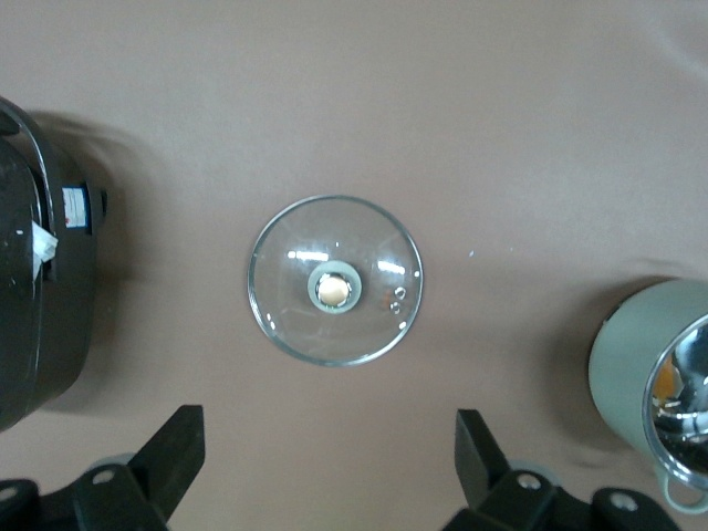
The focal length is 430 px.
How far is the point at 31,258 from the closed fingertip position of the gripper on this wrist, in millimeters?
415

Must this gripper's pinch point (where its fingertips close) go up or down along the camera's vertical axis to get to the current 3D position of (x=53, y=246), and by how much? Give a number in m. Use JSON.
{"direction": "up", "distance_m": 0.087}

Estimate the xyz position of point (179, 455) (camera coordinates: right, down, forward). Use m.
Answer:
(-0.054, 0.056, 0.129)

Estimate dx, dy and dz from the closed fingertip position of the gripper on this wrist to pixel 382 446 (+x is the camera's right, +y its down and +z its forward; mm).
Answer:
(47, 197, 466)

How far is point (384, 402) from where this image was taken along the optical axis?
62.0 cm

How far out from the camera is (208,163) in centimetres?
56.8

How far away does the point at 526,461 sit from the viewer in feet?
2.083

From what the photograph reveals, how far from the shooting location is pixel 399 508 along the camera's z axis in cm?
64.5

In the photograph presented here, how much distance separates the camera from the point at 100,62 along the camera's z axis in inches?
21.54

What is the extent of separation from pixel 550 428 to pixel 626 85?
48.5cm

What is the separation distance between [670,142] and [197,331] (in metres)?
0.694

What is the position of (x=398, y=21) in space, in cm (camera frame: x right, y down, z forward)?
(5.3, -31.7, 54.2)

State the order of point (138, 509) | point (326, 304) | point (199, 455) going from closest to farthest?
point (138, 509) → point (199, 455) → point (326, 304)

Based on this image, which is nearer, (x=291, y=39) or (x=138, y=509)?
(x=138, y=509)

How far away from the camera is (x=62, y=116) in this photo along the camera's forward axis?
557 millimetres

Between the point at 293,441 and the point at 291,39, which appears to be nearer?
the point at 291,39

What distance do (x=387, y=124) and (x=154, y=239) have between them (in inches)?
13.83

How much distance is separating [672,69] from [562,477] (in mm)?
588

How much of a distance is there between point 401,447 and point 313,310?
24.3 cm

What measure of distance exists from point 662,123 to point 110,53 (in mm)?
727

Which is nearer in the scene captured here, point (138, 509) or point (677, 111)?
point (138, 509)

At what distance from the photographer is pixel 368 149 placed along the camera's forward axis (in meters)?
0.567

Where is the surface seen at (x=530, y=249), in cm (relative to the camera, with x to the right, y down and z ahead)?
(23.8, -2.9, 58.8)

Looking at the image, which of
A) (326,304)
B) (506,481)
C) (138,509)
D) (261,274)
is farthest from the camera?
(261,274)

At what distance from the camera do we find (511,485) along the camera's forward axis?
105 mm

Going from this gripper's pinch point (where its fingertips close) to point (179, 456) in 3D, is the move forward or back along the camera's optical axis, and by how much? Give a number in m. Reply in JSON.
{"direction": "back", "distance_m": 0.035}

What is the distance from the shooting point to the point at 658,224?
22.97 inches
